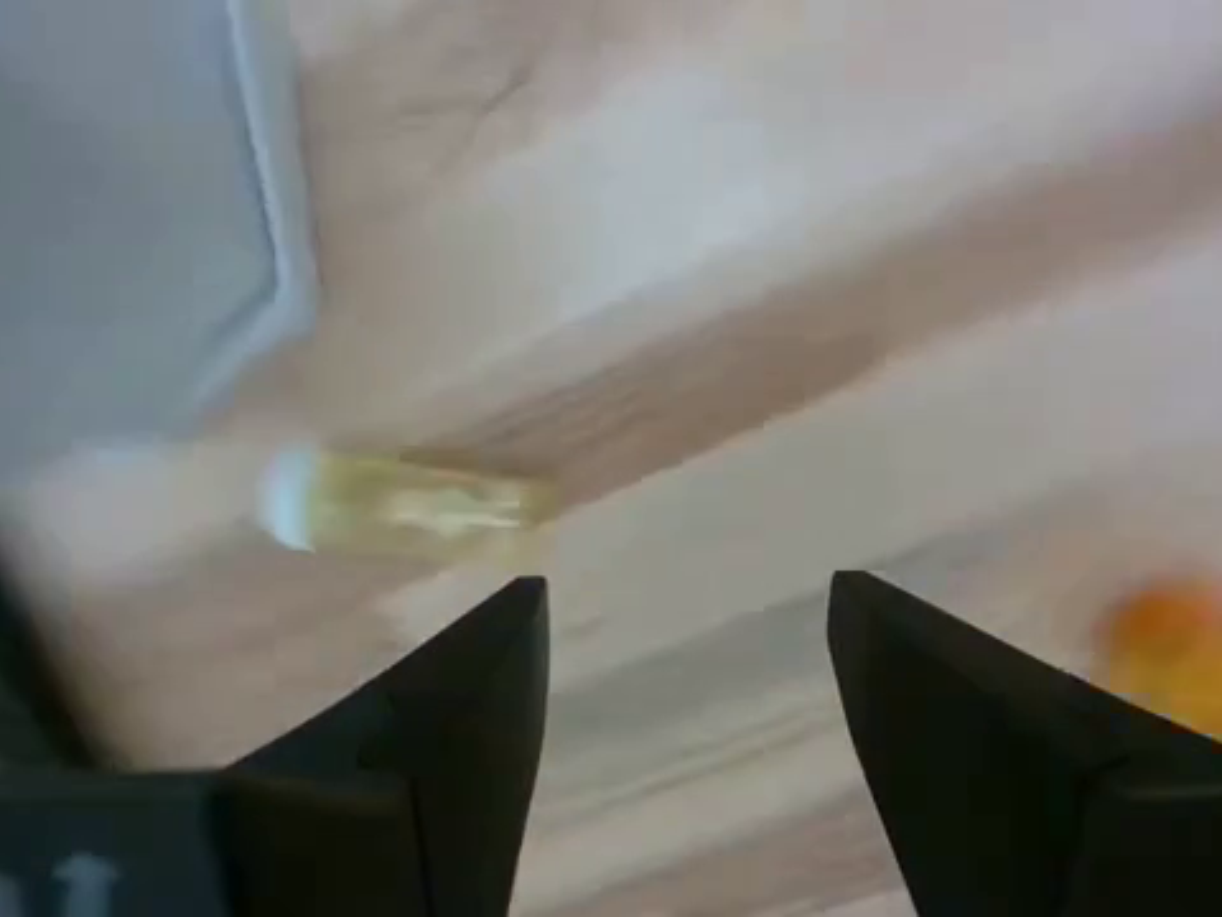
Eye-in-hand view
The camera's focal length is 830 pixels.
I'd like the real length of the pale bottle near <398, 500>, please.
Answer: around 7.9 centimeters
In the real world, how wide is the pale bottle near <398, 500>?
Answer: around 2.8 centimeters
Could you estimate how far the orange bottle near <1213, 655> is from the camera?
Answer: around 20.8 centimeters
